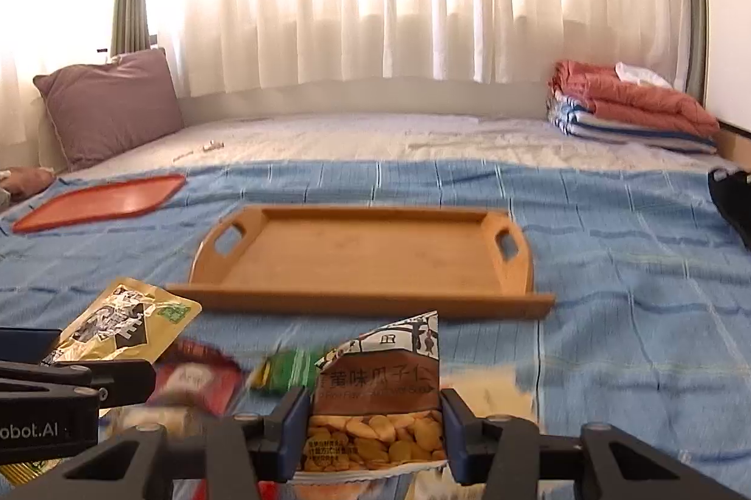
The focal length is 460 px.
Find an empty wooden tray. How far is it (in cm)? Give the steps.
Position in the image: (367, 253)
Edge pixels: (195, 255), (534, 265)
Span in pixels = sqrt((534 - 195)^2 + (265 - 255)^2) = 339 px
Real span ≈ 35.5 cm
Depth = focal length * real span / span in pixels = 460 * 35.5 / 339 = 48.2 cm
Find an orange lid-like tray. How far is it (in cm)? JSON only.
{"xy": [102, 201], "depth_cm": 81.1}
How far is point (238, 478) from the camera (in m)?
0.070
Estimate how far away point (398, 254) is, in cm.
52.5
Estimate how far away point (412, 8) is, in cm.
145.2
